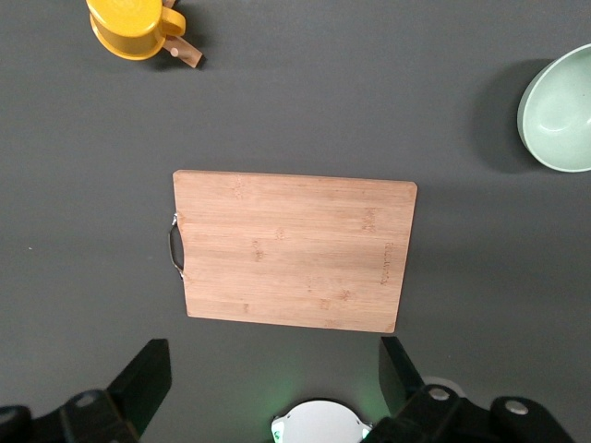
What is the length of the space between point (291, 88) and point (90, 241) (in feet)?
1.268

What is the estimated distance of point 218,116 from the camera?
0.471 m

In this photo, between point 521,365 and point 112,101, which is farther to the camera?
point 521,365

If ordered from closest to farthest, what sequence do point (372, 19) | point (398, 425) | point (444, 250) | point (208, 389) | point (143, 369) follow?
point (398, 425), point (143, 369), point (372, 19), point (444, 250), point (208, 389)

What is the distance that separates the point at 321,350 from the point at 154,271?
11.74 inches

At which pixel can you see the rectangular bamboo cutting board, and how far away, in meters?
[294, 252], 0.519 meters

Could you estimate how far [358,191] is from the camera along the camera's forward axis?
478mm

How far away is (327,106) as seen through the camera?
45.5 cm

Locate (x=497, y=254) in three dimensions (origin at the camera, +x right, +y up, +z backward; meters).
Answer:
(0.283, -0.041, -0.506)

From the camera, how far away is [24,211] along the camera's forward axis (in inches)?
21.45

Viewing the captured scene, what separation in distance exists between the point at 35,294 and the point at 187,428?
0.369 m

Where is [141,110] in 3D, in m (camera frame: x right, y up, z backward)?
(-0.209, 0.154, -0.476)

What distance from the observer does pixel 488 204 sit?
482 mm

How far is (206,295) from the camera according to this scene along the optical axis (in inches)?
22.07

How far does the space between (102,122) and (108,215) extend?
0.137 m

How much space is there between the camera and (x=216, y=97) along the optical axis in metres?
0.462

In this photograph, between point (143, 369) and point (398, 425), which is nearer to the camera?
point (398, 425)

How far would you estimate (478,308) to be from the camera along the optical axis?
53.9 centimetres
